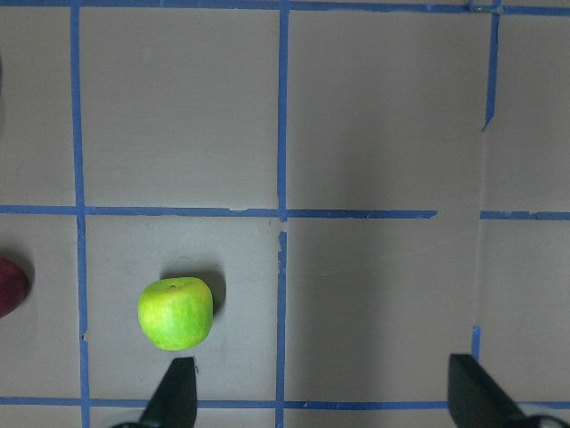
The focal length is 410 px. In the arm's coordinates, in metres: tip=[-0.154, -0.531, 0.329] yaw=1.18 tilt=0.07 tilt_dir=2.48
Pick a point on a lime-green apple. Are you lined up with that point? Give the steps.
Lime-green apple: pixel (175, 314)
Where the gripper would land: (295, 250)
Error right in the image ≈ -0.128 m
Error up in the image ≈ -0.057 m
Image right, in the arm's axes = (cos(yaw), sin(yaw)) = (cos(1.18), sin(1.18)) = (0.381, 0.925)
Image up, in the arm's axes = (-sin(yaw), cos(yaw)) = (-0.925, 0.381)
Move = error right × image right + error up × image up = -0.128 × (0.381, 0.925) + (-0.057) × (-0.925, 0.381) = (0.004, -0.140) m
Goal = tip + move = (-0.154, -0.531) + (0.004, -0.140) = (-0.150, -0.671) m
Distance to move = √(0.004² + (-0.140)²) = 0.140 m
Lined up (within 0.02 m)? 0.140 ≥ 0.02, so no
